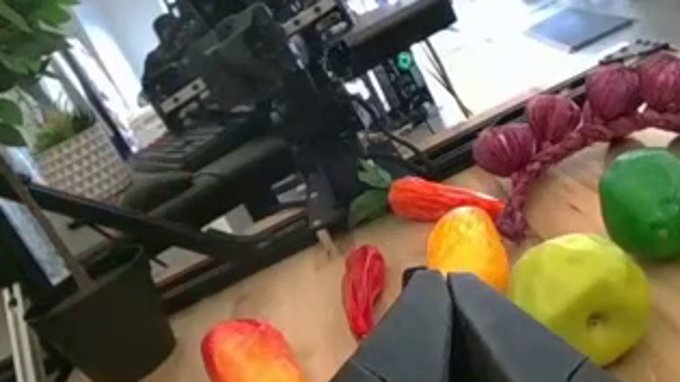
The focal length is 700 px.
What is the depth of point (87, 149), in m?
1.276
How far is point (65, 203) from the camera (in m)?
0.725
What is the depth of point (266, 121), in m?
1.142
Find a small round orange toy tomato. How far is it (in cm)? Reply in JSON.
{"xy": [465, 249], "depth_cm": 49.2}
